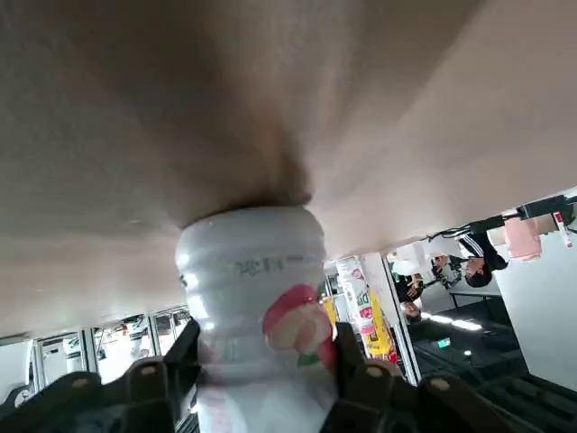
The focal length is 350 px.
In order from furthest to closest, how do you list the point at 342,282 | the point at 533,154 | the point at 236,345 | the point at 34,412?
the point at 342,282, the point at 533,154, the point at 236,345, the point at 34,412

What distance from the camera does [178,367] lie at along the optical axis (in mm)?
112

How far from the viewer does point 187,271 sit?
0.122m

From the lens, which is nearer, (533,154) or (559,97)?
(559,97)

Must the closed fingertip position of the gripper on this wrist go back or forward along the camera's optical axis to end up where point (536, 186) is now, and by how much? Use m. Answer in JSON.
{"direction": "forward", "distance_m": 0.169}

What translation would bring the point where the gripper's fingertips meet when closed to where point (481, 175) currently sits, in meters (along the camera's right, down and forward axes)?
(0.113, -0.076, 0.034)

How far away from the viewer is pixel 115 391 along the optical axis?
0.103 metres

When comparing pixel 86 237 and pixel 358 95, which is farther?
pixel 86 237

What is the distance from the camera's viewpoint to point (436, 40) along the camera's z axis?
0.056 meters

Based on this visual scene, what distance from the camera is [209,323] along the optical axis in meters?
0.117

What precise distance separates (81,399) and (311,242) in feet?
0.271

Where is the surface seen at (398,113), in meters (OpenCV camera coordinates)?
(0.025, -0.025, 0.080)

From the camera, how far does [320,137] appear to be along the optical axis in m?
0.084

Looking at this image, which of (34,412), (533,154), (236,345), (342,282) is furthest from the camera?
(342,282)

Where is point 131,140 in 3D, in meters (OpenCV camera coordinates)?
(-0.029, -0.015, 0.063)

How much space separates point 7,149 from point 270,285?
77 millimetres

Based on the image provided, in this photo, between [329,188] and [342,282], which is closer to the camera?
[329,188]

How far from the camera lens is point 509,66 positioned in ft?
0.233

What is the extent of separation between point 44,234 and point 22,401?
0.785 metres

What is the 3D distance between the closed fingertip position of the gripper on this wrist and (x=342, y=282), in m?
0.773

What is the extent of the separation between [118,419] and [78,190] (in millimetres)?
56

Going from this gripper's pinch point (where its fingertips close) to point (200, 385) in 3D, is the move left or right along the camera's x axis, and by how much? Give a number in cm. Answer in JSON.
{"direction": "left", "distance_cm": 2.2}

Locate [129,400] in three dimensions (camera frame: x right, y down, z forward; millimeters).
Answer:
(-41, 46, 89)

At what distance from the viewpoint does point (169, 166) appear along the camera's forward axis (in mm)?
79

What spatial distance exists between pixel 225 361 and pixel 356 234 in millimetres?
257

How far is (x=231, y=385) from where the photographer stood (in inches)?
4.37
